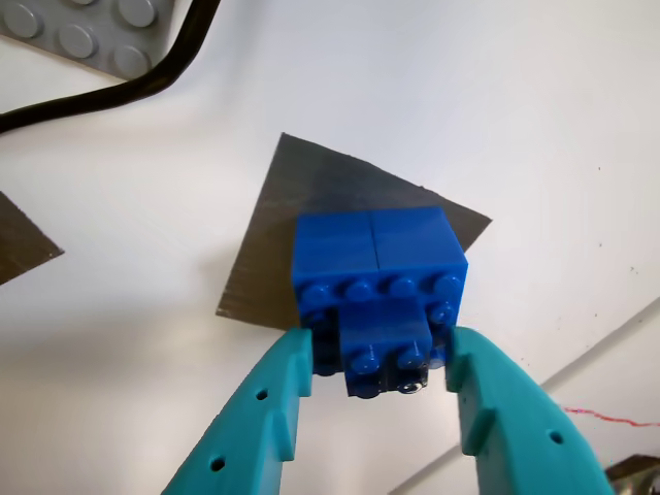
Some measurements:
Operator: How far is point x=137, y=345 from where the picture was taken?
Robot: About 10.5 cm.
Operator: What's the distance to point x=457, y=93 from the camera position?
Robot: About 6.4 cm.
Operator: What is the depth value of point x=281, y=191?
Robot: About 7.4 cm.
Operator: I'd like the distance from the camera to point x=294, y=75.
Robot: About 6.1 cm.
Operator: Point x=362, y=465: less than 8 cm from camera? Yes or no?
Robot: No.
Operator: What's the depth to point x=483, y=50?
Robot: About 6.1 cm.
